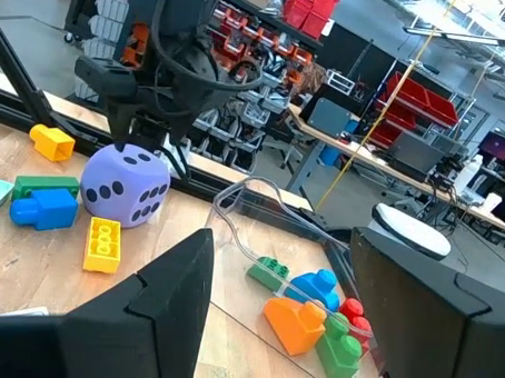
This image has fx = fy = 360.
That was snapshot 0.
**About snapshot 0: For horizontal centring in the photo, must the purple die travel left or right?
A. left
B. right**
B

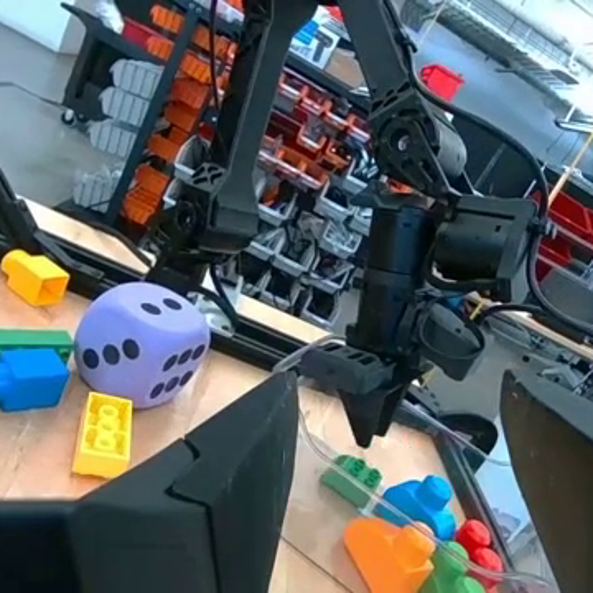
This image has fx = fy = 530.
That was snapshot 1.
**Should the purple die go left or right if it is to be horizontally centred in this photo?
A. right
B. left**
A

